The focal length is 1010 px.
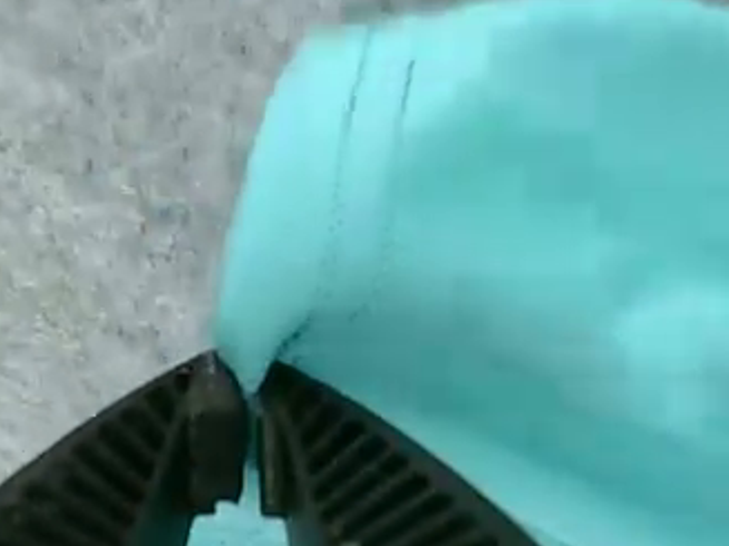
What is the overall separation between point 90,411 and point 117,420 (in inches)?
3.60

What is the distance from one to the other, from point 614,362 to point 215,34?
0.087 m

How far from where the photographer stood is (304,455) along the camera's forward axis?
11.0cm

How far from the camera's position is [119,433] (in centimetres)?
11.1

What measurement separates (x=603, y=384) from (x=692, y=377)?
0.050ft

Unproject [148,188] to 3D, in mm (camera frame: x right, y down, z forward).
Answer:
(-38, -15, 177)

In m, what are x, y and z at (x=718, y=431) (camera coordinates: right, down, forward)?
(0.060, 0.027, 0.182)

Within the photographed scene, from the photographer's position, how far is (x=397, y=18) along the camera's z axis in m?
0.161

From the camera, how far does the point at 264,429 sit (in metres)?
0.122

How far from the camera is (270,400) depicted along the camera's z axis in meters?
0.124

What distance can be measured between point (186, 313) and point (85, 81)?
0.159ft

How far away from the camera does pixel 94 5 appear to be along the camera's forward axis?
0.524 ft

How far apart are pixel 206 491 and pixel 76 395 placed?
86 millimetres

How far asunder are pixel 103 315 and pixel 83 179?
28 mm

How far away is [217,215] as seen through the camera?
0.181m

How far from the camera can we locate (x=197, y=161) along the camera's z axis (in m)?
0.175

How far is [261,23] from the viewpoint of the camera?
0.535 ft

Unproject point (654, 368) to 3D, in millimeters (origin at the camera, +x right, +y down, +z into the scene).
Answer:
(49, 16, 178)
